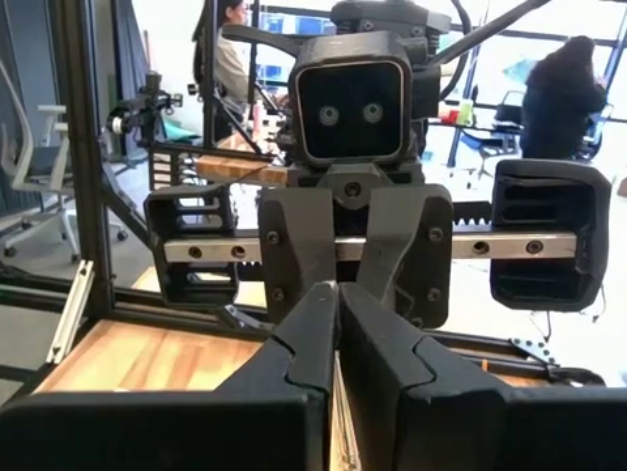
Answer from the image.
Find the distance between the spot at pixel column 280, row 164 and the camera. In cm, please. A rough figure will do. 168 centimeters
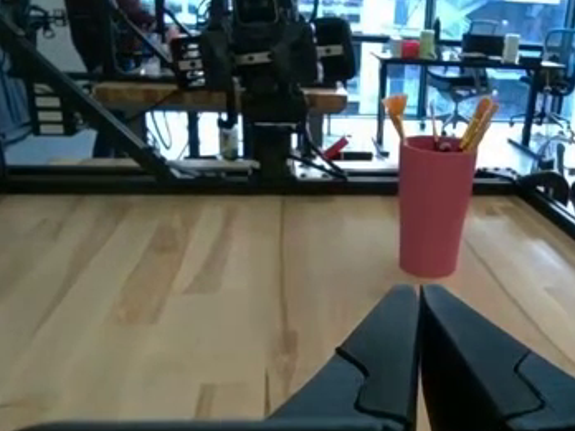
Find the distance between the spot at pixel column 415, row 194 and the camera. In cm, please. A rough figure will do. 50 centimeters
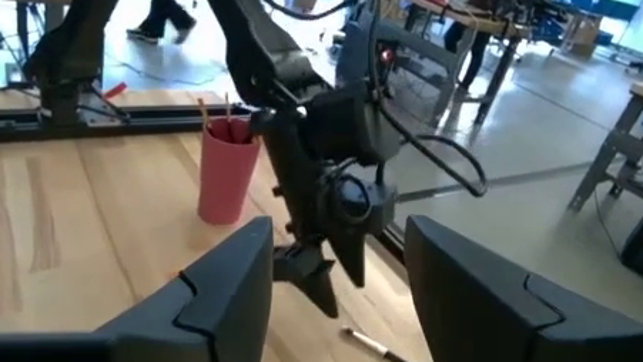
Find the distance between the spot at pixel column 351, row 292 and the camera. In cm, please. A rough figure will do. 58 centimeters
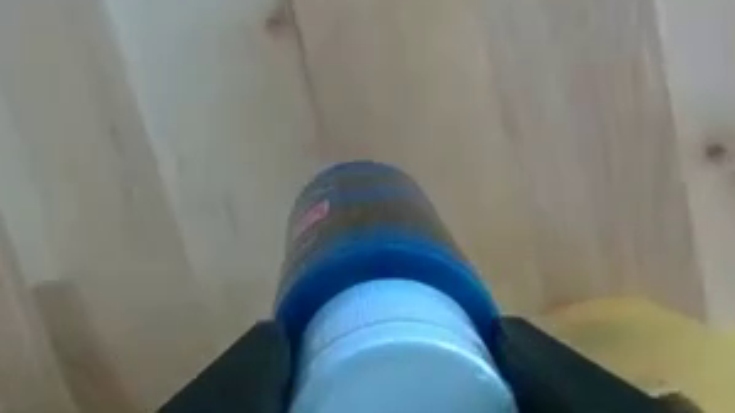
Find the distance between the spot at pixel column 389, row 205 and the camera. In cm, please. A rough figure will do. 14 centimeters
